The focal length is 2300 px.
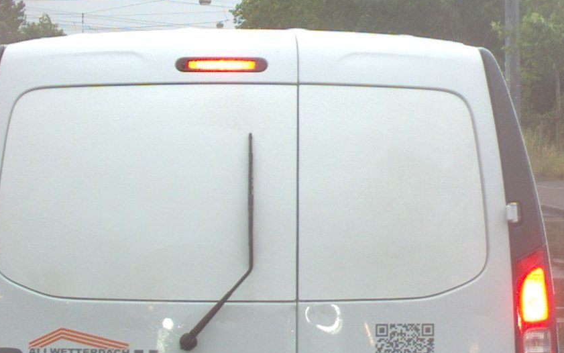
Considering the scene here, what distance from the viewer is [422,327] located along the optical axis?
580cm

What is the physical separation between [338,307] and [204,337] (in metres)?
0.35

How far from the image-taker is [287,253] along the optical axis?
5.77 meters

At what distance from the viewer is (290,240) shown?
5780mm

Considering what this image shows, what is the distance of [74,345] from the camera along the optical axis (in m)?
5.81

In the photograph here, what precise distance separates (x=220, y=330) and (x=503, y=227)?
76cm

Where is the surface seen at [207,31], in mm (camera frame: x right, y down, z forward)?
(-188, -363, 5801)

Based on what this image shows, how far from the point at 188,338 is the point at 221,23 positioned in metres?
0.79

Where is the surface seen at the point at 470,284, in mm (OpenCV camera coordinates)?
(478, 273, 5809)

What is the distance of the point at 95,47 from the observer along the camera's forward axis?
587 cm

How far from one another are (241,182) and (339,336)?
46cm

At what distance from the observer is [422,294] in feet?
19.0

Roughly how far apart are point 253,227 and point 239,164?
0.16m

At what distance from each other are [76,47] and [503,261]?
3.97ft

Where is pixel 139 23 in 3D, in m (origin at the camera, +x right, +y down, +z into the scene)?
(-0.36, -0.38, 5.82)

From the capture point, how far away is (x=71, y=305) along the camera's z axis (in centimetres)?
579

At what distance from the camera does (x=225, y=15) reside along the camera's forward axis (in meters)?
5.77

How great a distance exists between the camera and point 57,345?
5.81 meters
